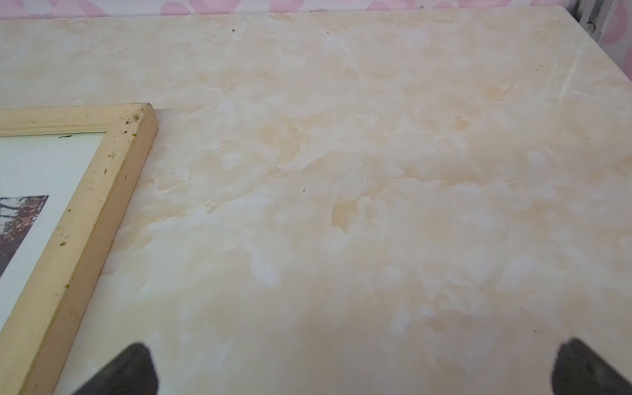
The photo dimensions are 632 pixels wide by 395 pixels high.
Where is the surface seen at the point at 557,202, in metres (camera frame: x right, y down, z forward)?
(0.147, 0.002, 0.234)

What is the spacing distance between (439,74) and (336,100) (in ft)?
0.301

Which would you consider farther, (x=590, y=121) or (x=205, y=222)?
(x=590, y=121)

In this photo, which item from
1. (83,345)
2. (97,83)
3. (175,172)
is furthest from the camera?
(97,83)

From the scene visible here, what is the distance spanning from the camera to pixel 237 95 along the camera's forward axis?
315 mm

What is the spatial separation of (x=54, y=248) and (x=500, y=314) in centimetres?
22.1

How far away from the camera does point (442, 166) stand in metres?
0.256

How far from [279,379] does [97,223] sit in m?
0.121

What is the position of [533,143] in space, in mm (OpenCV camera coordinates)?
(151, -35, 264)

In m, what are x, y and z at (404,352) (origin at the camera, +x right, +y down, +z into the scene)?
(0.041, 0.064, 0.191)

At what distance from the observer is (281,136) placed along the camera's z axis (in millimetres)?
284

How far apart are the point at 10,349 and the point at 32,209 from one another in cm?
8.5

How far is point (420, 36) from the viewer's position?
355 millimetres

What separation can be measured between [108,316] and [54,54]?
263mm

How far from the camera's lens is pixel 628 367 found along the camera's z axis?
0.179m

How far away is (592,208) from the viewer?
0.754 ft

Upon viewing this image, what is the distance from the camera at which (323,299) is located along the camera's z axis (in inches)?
8.25

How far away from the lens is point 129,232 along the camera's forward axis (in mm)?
244

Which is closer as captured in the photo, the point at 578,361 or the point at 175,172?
the point at 578,361

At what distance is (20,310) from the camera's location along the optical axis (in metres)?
0.200

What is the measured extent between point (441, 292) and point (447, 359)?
0.030m

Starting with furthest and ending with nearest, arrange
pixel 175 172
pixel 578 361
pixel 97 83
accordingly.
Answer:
pixel 97 83 → pixel 175 172 → pixel 578 361

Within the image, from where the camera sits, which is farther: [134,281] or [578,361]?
[134,281]
